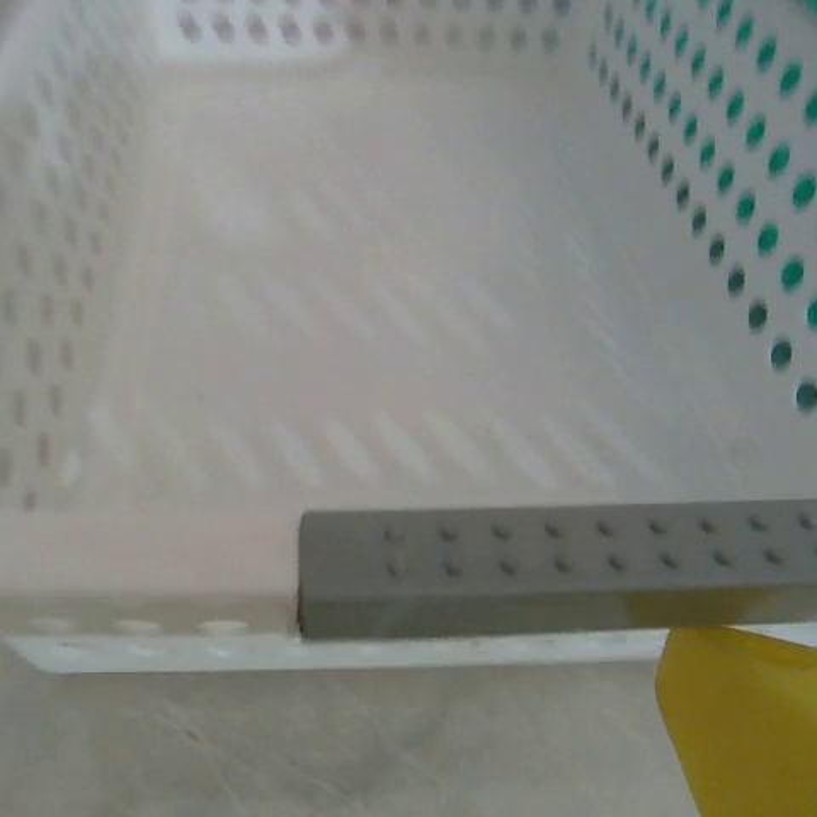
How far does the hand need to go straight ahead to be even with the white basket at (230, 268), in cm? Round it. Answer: 16 centimeters.
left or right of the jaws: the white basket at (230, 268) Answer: Left.
